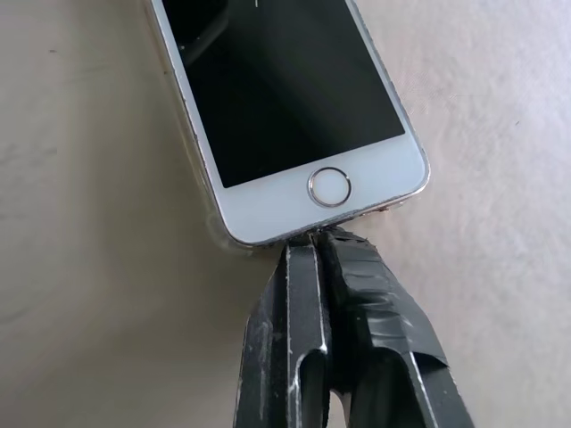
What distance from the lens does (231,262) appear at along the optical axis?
0.100 metres

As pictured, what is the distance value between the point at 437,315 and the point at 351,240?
0.160 ft

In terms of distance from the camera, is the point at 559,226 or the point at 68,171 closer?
the point at 68,171

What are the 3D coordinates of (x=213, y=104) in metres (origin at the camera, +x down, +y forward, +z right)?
(-0.029, 0.095, -0.018)

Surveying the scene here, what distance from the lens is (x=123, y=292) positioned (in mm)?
89

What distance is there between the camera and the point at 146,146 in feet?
0.331

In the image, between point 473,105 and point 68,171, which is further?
point 473,105

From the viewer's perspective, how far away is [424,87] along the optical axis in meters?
0.131

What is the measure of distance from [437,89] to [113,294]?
5.08 inches

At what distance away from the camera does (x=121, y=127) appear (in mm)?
101

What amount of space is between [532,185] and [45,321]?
0.160 meters

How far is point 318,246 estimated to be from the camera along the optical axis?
81 millimetres

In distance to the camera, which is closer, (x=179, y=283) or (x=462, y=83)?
(x=179, y=283)

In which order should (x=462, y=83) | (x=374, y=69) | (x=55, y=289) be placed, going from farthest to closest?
1. (x=462, y=83)
2. (x=374, y=69)
3. (x=55, y=289)

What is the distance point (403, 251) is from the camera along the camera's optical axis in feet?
0.365

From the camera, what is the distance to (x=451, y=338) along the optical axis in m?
0.106

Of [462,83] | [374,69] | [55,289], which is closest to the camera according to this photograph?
[55,289]

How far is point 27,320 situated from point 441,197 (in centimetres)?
12.5

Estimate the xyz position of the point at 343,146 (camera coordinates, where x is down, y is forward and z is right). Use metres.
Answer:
(-0.019, 0.102, 0.018)

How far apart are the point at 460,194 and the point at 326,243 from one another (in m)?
0.067

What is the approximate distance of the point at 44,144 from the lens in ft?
0.315

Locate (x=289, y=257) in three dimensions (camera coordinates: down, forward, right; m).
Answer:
(0.009, 0.076, 0.002)
